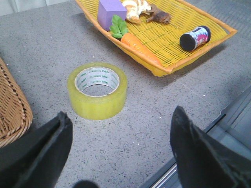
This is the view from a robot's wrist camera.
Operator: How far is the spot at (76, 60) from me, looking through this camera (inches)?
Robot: around 18.5 inches
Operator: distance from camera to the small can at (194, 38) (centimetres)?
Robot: around 47.7 centimetres
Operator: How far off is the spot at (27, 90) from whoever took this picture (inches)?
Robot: around 15.4 inches
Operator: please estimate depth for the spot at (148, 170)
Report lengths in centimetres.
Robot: around 29.3 centimetres
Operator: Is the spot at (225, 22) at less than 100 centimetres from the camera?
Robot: yes
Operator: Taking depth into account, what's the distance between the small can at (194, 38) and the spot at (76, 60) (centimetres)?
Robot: around 29.6 centimetres
